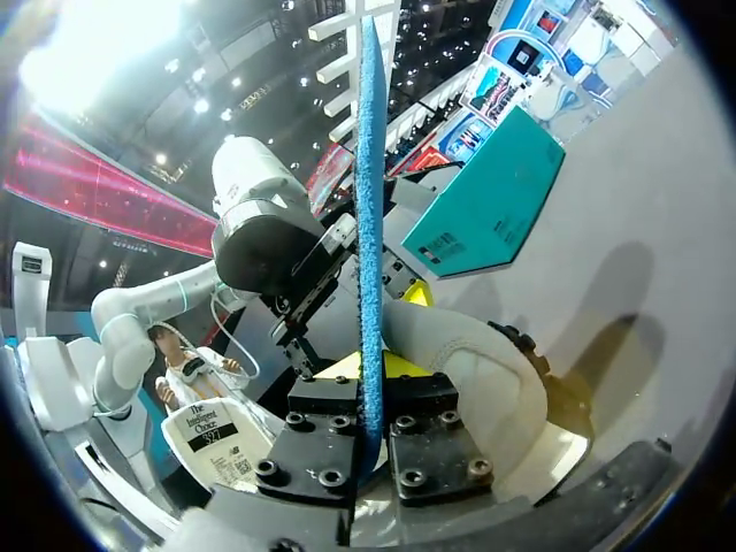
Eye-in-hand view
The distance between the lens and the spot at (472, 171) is 31.4 centimeters.
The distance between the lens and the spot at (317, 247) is 18.4 centimeters.
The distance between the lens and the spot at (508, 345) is 8.8 centimeters.
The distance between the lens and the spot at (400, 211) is 270.3 centimeters.
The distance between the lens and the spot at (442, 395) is 7.1 centimeters.
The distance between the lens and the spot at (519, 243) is 30.9 centimeters.
